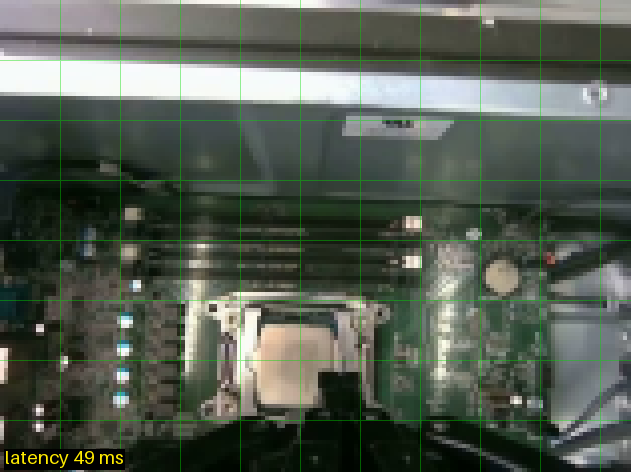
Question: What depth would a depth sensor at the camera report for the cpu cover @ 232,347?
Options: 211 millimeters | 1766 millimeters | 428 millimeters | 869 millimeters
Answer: 211 millimeters

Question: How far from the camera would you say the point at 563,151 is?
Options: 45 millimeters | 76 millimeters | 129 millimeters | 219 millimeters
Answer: 129 millimeters

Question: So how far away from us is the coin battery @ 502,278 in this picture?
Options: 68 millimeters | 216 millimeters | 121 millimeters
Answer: 216 millimeters

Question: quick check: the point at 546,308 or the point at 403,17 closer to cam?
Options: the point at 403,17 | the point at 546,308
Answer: the point at 403,17

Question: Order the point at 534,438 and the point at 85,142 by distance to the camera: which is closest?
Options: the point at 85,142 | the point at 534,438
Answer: the point at 85,142

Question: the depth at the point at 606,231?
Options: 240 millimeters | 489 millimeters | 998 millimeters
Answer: 240 millimeters

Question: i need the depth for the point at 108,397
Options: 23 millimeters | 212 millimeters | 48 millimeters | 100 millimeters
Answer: 212 millimeters

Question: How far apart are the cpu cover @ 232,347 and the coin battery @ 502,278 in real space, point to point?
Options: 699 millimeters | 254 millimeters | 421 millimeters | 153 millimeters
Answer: 153 millimeters

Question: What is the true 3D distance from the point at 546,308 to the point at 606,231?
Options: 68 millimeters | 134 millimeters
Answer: 68 millimeters

